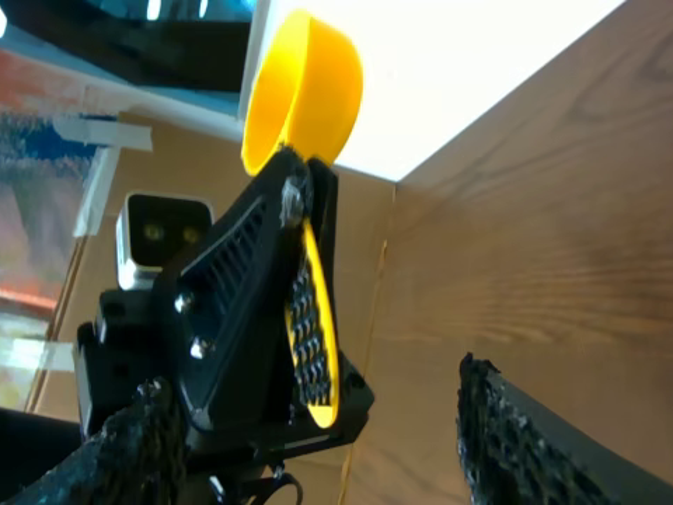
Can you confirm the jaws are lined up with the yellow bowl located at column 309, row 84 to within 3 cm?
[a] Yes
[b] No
[b] No

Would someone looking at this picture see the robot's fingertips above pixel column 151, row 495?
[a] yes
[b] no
[a] yes

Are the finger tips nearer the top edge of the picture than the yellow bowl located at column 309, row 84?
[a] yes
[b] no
[b] no

